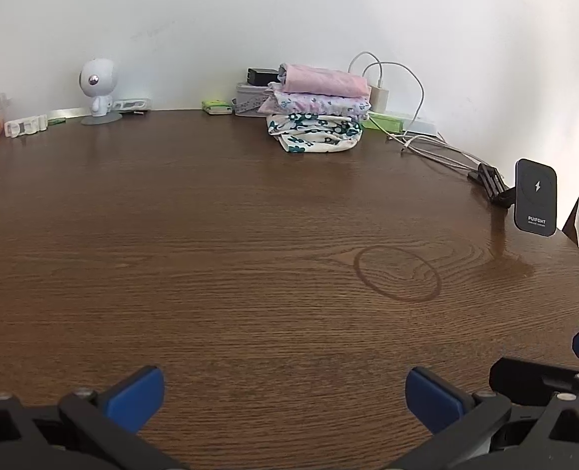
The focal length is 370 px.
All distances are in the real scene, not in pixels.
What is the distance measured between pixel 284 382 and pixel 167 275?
12.7cm

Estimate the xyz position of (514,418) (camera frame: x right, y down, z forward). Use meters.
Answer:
(0.057, 0.044, 0.073)

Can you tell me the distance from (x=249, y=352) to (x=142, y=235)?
0.535 feet

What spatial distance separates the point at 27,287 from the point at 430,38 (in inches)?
35.39

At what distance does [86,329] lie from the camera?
213 millimetres

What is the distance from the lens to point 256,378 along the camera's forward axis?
20.0cm

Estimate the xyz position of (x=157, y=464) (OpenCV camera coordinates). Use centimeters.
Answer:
(-2.5, 4.2, 5.7)

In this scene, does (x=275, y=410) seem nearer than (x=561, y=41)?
Yes

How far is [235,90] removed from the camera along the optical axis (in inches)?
30.30

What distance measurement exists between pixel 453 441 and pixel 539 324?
0.28 m

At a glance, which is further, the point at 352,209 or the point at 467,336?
the point at 352,209

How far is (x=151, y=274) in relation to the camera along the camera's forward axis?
27.1 centimetres

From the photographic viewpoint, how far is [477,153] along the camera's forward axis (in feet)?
3.01

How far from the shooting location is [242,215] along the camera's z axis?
0.36 meters

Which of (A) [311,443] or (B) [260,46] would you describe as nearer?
(A) [311,443]

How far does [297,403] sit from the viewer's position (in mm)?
188

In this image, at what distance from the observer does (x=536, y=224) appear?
376mm

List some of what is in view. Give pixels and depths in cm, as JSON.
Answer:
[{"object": "round brown wooden table", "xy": [211, 245], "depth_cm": 31.2}]
